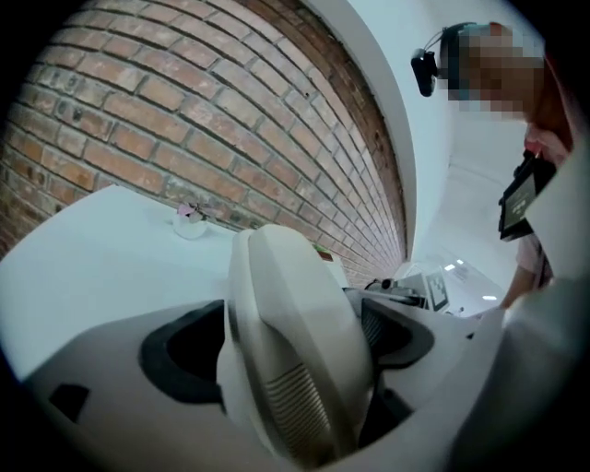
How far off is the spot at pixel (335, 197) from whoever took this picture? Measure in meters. Approx. 0.514 meters.
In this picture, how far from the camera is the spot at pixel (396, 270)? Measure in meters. Approx. 2.495 meters.
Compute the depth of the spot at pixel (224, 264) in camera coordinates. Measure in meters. Approx. 0.224 meters.
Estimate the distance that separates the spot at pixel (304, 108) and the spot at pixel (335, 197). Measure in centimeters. Approx. 32.0 centimeters.
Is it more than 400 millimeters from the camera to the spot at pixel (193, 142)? Nope.
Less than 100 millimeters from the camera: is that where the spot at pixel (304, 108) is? Nope.
